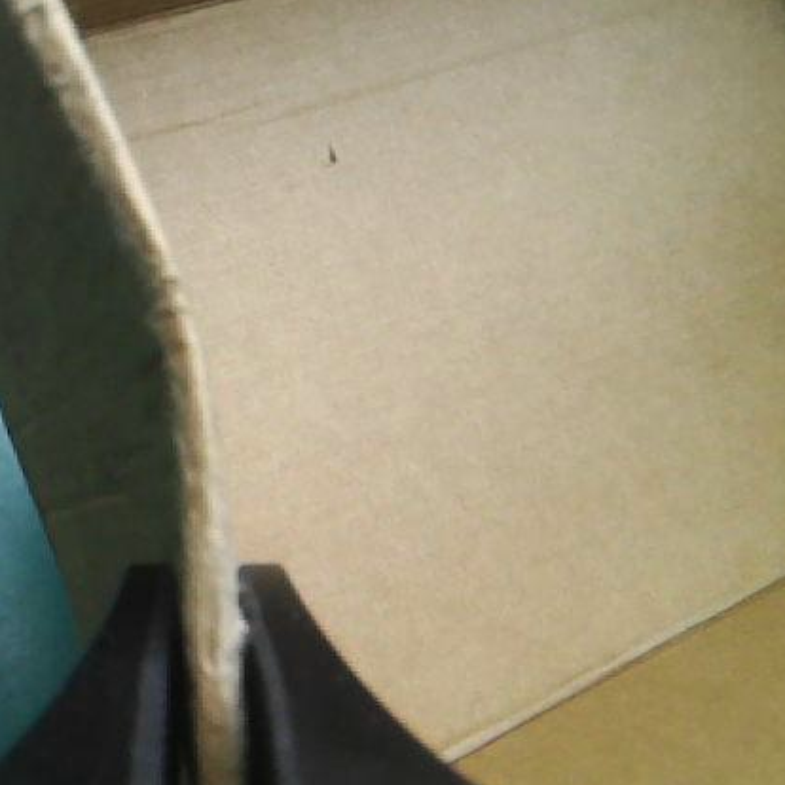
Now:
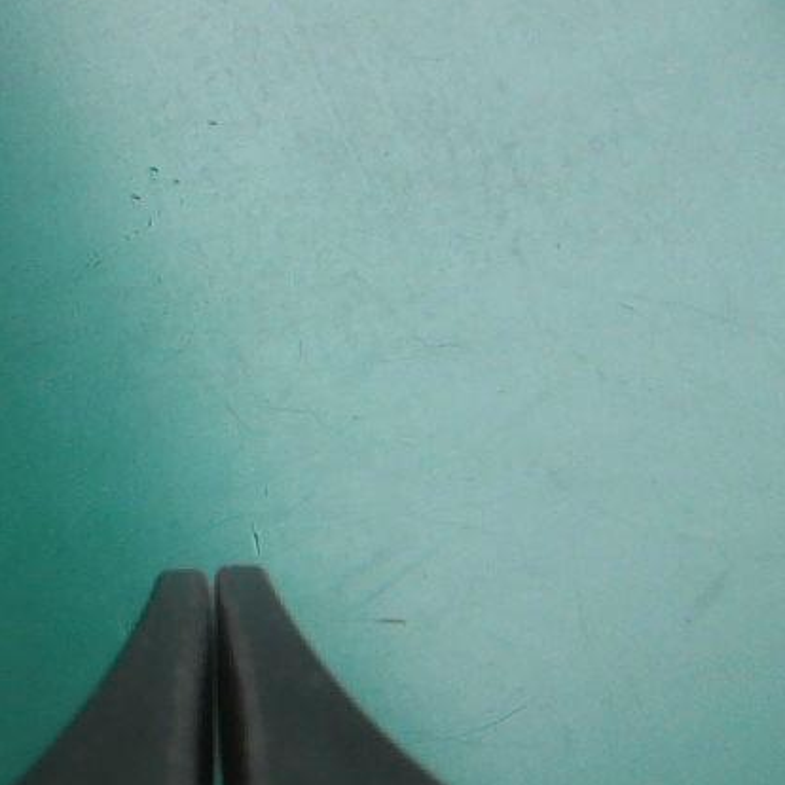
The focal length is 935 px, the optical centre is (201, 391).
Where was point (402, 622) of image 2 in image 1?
out of view
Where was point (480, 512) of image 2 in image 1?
out of view
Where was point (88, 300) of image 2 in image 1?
out of view
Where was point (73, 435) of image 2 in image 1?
out of view
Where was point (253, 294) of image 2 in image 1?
out of view
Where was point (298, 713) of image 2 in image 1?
on the gripper
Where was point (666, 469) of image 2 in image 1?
out of view
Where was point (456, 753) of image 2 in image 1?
out of view
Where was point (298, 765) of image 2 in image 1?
on the gripper
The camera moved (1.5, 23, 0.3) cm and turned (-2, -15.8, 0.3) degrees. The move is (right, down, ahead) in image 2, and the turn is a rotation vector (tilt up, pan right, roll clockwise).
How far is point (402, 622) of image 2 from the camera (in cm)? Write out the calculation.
Same point in image 1: out of view, so can't triangulate
Depth ≈ 29.6 cm
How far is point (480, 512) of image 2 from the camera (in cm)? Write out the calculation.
Same point in image 1: out of view, so can't triangulate
Depth ≈ 30.3 cm
